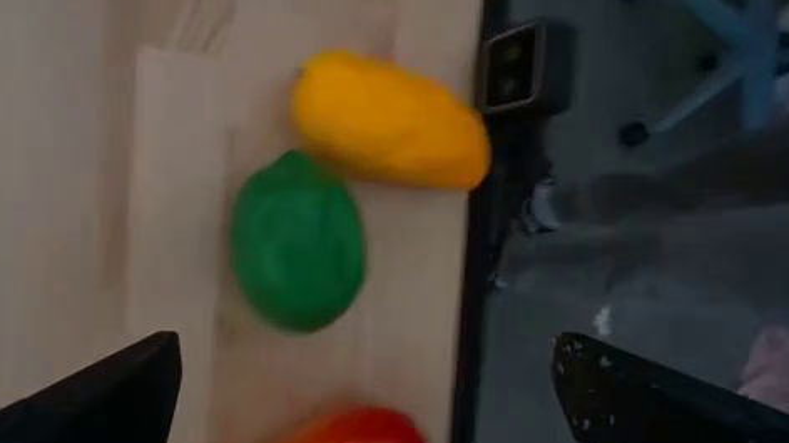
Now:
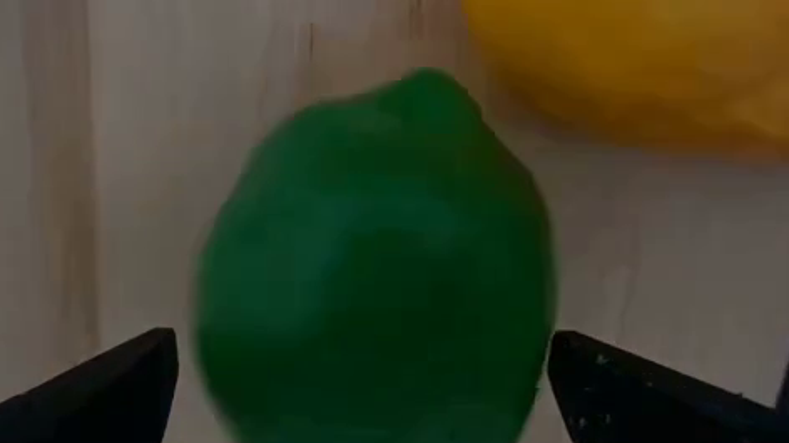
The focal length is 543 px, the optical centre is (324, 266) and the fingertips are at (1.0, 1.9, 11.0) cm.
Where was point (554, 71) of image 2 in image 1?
[333, 149]
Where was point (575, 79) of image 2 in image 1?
[341, 153]
